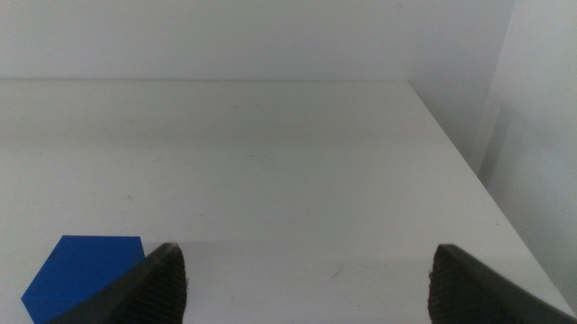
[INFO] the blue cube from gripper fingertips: 18.4 centimeters
